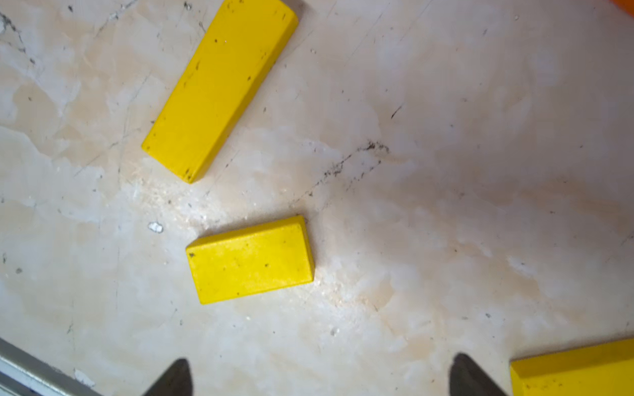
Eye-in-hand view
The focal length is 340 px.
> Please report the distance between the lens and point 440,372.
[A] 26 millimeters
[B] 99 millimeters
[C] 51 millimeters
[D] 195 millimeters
[D] 195 millimeters
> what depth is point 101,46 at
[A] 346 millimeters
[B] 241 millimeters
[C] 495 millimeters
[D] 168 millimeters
[D] 168 millimeters
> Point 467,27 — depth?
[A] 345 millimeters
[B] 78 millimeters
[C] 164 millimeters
[C] 164 millimeters
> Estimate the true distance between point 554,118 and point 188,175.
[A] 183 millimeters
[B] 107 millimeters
[A] 183 millimeters
